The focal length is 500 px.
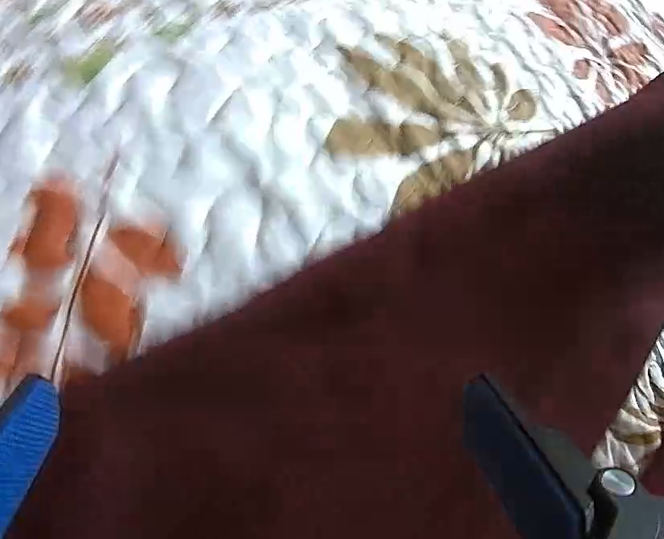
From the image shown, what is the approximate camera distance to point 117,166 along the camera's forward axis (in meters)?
0.157

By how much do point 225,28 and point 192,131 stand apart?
0.057 m

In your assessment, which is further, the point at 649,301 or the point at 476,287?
the point at 649,301

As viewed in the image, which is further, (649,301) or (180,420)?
(649,301)

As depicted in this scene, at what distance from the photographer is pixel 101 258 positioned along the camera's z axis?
0.146 m

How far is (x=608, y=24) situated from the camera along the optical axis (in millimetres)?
326

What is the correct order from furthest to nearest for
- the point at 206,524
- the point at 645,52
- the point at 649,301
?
the point at 645,52
the point at 649,301
the point at 206,524

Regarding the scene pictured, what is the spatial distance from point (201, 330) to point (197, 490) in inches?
2.01

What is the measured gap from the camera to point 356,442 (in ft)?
0.516

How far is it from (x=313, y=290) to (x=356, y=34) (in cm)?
12.9

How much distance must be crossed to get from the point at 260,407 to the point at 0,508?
89 mm

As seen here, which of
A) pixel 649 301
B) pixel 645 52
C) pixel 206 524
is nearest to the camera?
pixel 206 524

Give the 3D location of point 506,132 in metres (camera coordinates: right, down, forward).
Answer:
(0.089, -0.067, 0.233)

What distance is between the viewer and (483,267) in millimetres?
195

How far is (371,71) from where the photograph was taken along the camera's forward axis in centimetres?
21.1

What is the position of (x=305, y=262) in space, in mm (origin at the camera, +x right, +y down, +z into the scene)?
(-9, -3, 172)

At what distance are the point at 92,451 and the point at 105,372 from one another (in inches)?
0.99

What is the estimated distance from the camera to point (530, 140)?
23.8cm

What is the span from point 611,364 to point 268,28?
0.222 m

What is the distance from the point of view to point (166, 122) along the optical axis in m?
0.168

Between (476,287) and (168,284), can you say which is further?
(476,287)

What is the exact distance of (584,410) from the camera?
0.642ft

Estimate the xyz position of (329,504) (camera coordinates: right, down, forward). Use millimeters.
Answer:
(1, 76, 148)
